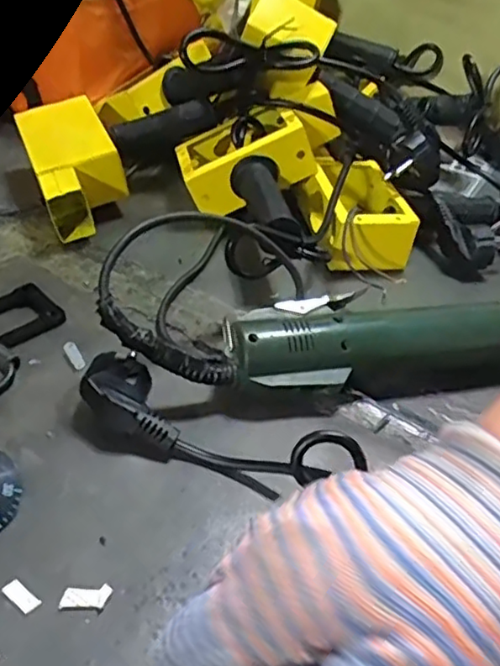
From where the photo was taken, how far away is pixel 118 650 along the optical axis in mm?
252

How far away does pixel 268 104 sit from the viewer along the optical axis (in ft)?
1.608

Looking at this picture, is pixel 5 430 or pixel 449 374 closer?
pixel 5 430

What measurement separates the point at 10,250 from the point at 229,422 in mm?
220

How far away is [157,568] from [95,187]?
29.3cm

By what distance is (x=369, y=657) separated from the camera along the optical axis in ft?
0.466

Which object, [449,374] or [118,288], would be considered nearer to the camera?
[449,374]

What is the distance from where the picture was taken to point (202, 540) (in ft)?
0.962

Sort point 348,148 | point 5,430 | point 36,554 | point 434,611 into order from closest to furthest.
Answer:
point 434,611 < point 36,554 < point 5,430 < point 348,148

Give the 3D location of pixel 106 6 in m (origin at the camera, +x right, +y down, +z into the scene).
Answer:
(-0.124, -0.282, 0.540)

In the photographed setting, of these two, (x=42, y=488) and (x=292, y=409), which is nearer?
(x=42, y=488)

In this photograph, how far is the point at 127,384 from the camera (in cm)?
32.6

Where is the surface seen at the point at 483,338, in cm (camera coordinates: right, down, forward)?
(14.4, 0.3, 38.3)

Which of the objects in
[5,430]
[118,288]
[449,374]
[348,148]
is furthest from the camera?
[348,148]

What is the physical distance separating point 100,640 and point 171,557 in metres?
0.047

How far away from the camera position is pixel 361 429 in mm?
354

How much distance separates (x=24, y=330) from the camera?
387 millimetres

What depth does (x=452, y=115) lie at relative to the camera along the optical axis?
0.568m

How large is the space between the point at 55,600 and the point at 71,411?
107 millimetres

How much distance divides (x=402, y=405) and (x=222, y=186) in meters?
0.218

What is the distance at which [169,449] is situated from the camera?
323mm

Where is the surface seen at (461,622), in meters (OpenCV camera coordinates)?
(0.049, 0.067, 0.143)

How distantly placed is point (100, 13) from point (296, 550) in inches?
20.47
